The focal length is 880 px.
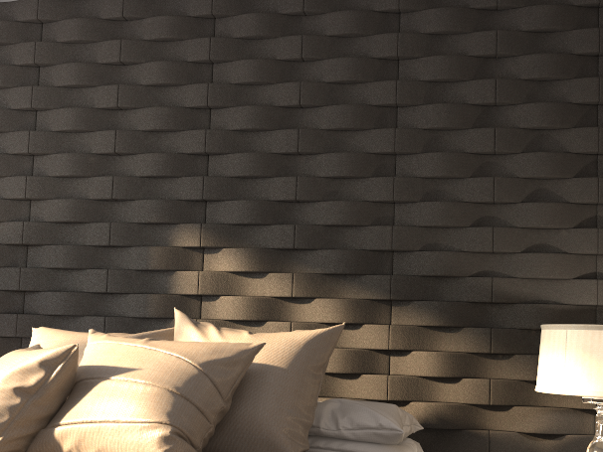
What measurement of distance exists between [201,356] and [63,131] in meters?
1.61

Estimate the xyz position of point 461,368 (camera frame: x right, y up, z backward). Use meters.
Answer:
(0.62, -0.56, -3.37)

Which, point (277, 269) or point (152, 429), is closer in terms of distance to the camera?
point (152, 429)

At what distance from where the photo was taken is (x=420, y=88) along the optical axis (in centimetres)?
356

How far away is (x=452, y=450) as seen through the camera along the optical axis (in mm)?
3350

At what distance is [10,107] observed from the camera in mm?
3972

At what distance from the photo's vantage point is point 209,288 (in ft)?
11.9

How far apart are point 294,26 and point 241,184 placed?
2.31 feet

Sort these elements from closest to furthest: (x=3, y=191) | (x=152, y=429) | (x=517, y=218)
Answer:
(x=152, y=429)
(x=517, y=218)
(x=3, y=191)

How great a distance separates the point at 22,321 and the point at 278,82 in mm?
1487

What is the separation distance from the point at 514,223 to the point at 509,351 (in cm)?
51

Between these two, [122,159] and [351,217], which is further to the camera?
[122,159]

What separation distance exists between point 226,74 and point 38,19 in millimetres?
903

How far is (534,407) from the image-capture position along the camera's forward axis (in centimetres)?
327

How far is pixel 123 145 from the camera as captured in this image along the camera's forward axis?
3.81 metres

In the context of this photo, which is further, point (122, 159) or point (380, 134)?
point (122, 159)

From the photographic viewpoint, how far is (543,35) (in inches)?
138

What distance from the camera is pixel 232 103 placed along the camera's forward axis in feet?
12.3

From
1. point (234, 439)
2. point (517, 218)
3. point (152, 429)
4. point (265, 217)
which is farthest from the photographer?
point (265, 217)

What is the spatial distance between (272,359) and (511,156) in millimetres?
1305

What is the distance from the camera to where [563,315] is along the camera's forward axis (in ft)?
10.8

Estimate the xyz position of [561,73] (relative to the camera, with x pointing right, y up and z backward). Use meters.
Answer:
(1.03, 0.61, -3.43)

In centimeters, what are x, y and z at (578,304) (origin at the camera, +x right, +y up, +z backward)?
(107, -30, -330)
